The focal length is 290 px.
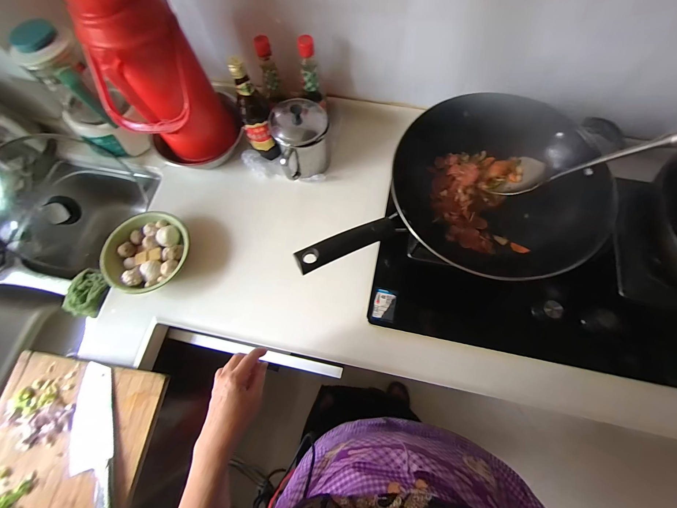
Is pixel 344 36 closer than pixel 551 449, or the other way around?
pixel 344 36

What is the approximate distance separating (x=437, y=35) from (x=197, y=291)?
74.1 cm

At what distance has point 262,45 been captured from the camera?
58.0 cm

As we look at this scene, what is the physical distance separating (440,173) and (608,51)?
332 mm

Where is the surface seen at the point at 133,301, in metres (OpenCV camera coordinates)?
(-0.459, 0.107, 0.655)

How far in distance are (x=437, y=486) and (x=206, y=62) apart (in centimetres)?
95.8

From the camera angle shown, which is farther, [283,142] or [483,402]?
[483,402]

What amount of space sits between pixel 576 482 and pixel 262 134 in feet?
5.245

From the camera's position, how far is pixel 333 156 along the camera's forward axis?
28.70 inches

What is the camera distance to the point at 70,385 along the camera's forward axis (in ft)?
1.854

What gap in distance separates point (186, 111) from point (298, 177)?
254mm

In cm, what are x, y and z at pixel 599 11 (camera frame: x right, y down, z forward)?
(41.7, -38.7, 46.8)

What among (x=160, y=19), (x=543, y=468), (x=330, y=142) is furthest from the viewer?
(x=543, y=468)

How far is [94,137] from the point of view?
66.2cm

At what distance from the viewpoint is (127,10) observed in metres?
0.443

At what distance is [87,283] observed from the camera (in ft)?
2.135

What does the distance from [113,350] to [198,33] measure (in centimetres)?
74.0

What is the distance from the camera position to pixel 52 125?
74.6cm

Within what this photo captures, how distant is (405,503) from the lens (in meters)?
0.295

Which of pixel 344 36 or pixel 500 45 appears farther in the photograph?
pixel 344 36

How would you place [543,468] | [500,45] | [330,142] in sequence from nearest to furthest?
[500,45]
[330,142]
[543,468]

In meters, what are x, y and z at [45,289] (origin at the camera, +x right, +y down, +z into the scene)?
(-0.855, 0.104, 0.855)

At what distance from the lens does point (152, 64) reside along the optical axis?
0.494 m
